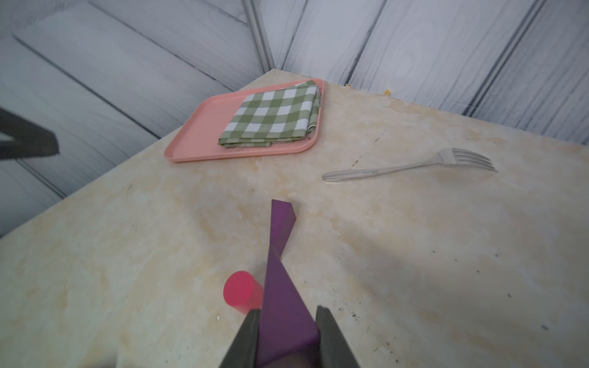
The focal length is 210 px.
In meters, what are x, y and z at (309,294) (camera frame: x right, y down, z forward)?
(0.018, 0.089, 0.198)

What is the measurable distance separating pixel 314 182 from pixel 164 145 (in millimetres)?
369

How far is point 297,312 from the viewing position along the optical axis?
79mm

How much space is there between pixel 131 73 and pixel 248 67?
0.889 ft

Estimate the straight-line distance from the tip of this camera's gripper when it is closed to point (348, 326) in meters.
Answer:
0.108

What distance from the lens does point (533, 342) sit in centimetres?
14.4

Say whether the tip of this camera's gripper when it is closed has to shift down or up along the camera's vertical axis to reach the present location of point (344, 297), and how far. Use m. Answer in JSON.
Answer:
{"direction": "down", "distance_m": 0.037}

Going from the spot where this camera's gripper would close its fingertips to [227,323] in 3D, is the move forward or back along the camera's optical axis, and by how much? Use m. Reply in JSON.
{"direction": "forward", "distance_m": 0.105}

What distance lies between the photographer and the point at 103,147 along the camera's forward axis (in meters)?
0.453

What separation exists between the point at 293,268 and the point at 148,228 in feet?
0.778

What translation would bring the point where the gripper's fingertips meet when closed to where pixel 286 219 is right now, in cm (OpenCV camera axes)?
(-0.5, -2.6, 13.0)

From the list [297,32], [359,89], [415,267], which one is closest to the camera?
[415,267]

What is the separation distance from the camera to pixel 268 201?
282mm

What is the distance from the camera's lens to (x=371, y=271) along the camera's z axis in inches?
7.77

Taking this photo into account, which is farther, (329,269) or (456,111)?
(456,111)

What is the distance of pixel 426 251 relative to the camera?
0.642 feet

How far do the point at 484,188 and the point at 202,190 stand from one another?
367mm

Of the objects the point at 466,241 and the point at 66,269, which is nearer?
the point at 466,241

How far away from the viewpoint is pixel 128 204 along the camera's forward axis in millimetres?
360

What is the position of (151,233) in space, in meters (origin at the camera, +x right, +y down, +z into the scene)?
(-0.204, 0.052, 0.303)

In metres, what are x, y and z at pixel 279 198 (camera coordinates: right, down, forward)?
(-0.014, 0.005, 0.280)

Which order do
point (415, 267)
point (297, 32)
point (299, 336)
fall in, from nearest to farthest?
point (299, 336)
point (415, 267)
point (297, 32)

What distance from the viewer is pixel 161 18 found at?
431 millimetres

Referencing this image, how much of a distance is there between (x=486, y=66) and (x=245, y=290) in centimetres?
39.4

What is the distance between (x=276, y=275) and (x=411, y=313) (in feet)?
0.466

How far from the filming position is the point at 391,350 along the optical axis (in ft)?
0.522
